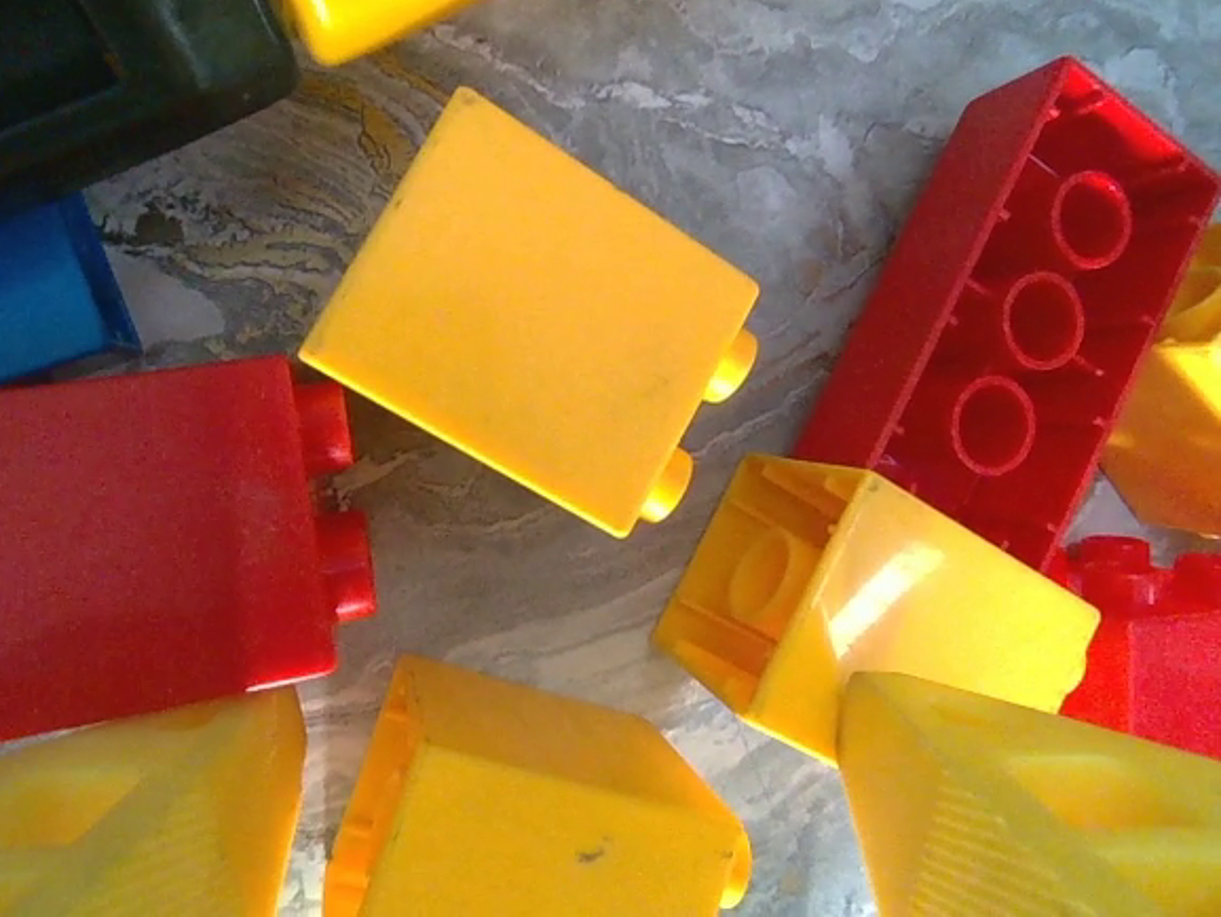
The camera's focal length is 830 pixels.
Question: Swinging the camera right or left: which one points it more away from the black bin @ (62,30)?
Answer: right

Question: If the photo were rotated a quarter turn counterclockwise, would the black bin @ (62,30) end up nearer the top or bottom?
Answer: bottom

